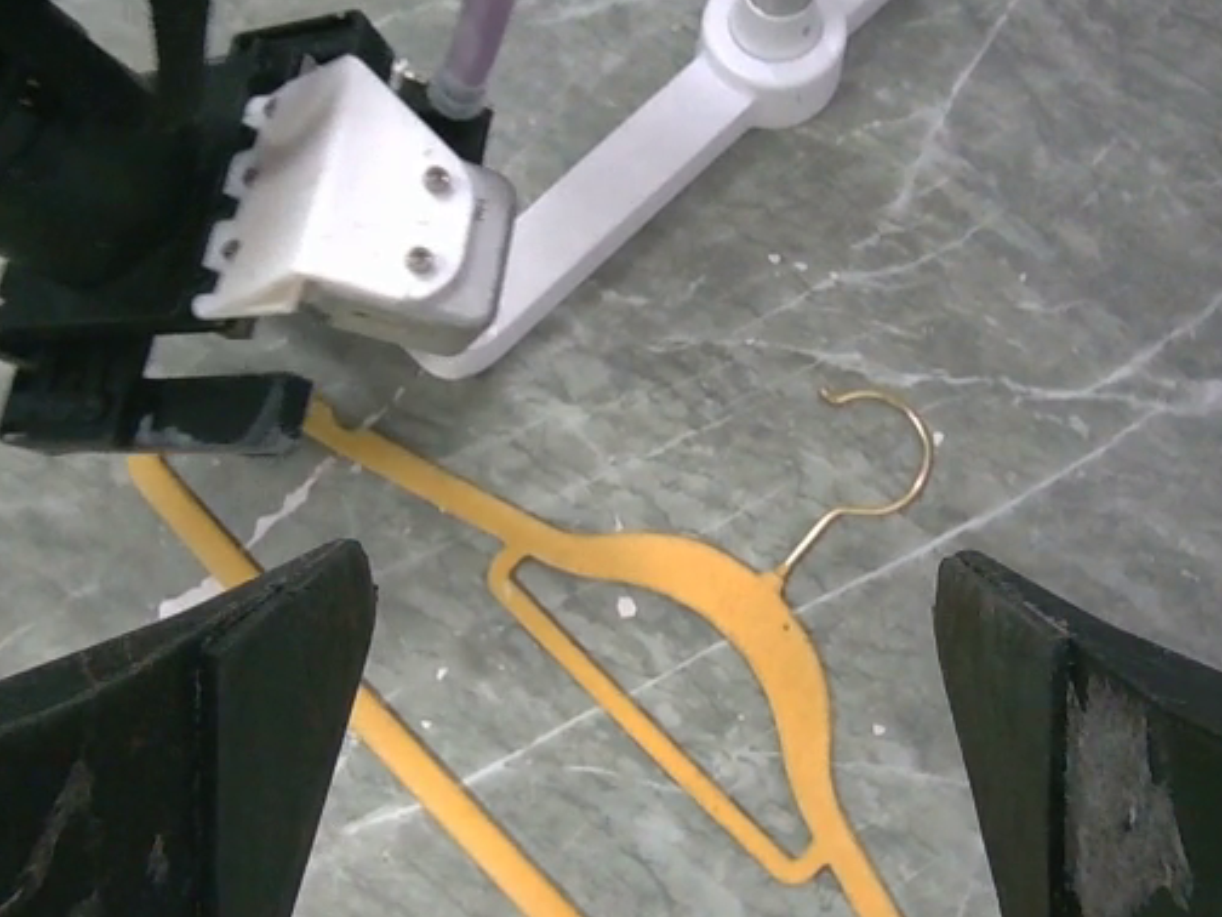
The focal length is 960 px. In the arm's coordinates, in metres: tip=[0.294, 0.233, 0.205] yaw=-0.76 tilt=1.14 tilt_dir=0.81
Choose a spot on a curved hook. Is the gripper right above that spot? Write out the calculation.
Curved hook: at (830, 396)
Where the gripper would land: (680, 635)
Offset right in the image ≈ 0.056 m
Offset up in the image ≈ 0.089 m
Image right, in the arm's axes = (cos(yaw), sin(yaw)) = (cos(-0.76), sin(-0.76)) = (0.725, -0.689)
Image up, in the arm's axes = (-sin(yaw), cos(yaw)) = (0.689, 0.725)
Move = offset right * image right + offset up * image up = 0.056 * (0.725, -0.689) + 0.089 * (0.689, 0.725) = (0.102, 0.026) m
Goal = tip + move = (0.294, 0.233) + (0.102, 0.026) = (0.396, 0.259) m
Distance to move = sqrt(0.102^2 + 0.026^2) = 0.105 m
Lined up (within 0.02 m)? 0.105 >= 0.02, so no
